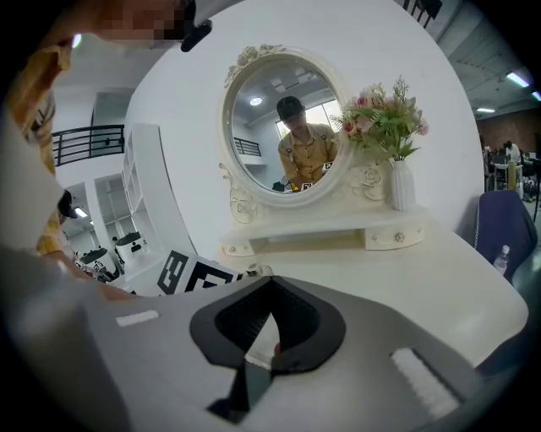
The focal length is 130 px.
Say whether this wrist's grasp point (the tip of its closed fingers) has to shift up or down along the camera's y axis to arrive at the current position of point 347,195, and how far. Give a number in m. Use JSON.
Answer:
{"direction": "up", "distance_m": 0.110}

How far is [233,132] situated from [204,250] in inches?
31.79

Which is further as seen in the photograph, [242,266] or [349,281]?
[242,266]

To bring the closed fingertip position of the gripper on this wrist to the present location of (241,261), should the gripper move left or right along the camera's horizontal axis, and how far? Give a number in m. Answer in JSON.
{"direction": "left", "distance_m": 0.111}

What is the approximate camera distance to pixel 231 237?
19.59 inches

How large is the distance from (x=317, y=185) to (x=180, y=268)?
0.411 metres

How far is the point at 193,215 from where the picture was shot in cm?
80.0

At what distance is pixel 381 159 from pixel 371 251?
0.266 meters

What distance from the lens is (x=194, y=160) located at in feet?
2.073

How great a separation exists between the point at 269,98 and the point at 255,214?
478 millimetres

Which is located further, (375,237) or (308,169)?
(308,169)

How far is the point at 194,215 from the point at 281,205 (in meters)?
0.651

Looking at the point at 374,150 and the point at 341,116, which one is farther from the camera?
the point at 374,150

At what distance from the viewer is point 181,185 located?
0.781 meters

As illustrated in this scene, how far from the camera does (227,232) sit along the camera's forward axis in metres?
0.620

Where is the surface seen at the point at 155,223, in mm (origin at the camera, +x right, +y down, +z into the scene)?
(-858, 75, 744)

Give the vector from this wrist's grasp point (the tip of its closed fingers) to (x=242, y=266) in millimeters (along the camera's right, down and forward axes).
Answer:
(-100, 139, 326)

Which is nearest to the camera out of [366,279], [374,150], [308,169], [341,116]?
[366,279]

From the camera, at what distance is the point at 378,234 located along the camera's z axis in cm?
26.2

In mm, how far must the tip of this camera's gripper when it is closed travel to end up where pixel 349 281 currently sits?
233

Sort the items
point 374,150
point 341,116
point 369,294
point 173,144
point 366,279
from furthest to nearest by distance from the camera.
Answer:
1. point 173,144
2. point 374,150
3. point 341,116
4. point 366,279
5. point 369,294

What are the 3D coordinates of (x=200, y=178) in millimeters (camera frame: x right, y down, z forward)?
(-397, -194, 647)

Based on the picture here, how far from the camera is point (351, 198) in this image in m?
0.369

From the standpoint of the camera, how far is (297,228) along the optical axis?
0.379m

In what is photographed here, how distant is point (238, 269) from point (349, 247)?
369 millimetres

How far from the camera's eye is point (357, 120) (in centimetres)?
21.5

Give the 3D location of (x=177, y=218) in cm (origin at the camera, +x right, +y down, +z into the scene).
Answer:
(-76.6, 4.1, 90.5)
